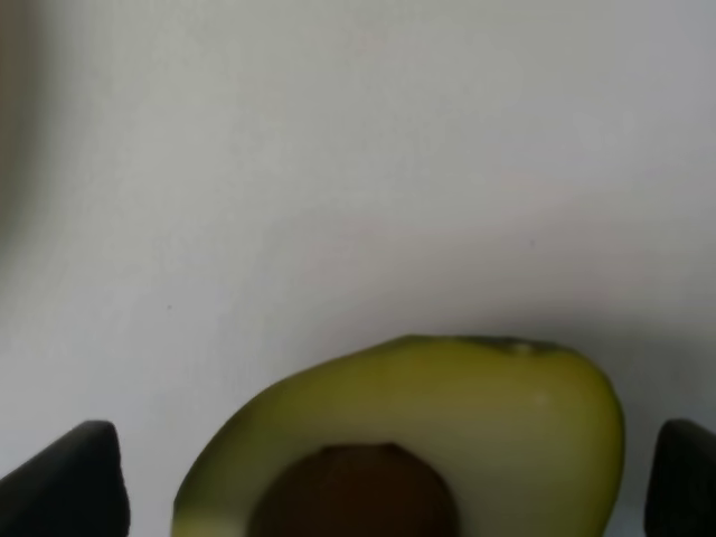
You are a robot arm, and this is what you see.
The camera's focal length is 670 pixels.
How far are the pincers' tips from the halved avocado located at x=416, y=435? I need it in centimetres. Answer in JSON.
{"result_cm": 1.1}
